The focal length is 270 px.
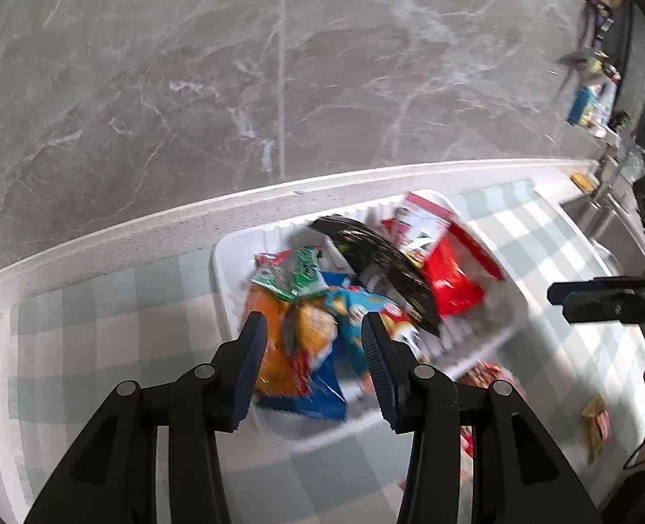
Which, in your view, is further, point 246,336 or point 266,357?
point 266,357

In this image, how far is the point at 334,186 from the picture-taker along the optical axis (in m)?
0.27

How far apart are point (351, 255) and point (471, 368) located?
15.1cm

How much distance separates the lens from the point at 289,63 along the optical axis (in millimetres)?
168

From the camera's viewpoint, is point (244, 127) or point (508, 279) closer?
point (244, 127)

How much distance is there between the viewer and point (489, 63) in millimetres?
210

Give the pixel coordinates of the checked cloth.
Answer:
(101, 320)

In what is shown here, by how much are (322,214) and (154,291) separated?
0.621 feet

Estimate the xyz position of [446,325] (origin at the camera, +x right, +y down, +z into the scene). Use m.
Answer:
(0.121, 0.062, 0.241)

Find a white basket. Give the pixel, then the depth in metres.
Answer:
(227,285), 0.219 metres

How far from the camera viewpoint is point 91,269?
8.41 inches

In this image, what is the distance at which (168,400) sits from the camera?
0.07m

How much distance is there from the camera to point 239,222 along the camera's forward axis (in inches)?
10.06

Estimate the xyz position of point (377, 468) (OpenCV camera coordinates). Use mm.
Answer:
(43, 158, 161)

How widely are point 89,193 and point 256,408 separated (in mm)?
228

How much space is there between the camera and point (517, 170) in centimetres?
37.8

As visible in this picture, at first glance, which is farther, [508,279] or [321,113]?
[508,279]

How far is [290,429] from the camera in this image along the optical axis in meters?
0.16

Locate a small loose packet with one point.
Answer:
(595, 418)

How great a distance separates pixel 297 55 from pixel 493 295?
0.868 feet
